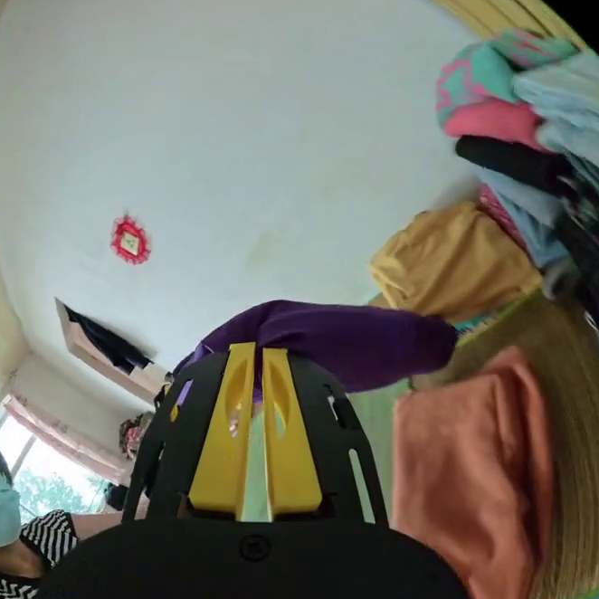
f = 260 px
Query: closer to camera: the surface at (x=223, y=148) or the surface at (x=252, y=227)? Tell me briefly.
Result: the surface at (x=223, y=148)
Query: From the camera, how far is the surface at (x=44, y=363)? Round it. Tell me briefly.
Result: 3.1 metres, roughly.
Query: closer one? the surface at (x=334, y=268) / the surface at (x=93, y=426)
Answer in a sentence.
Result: The surface at (x=334, y=268) is nearer the lens.
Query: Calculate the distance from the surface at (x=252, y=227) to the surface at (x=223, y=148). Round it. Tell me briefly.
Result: Around 0.4 metres.
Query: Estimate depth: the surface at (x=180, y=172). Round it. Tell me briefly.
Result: Somewhere near 1.1 metres.
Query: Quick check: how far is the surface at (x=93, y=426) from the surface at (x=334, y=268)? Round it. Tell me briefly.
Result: Somewhere around 4.8 metres.
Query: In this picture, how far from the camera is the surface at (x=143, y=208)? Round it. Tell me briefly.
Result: Roughly 1.2 metres from the viewpoint.
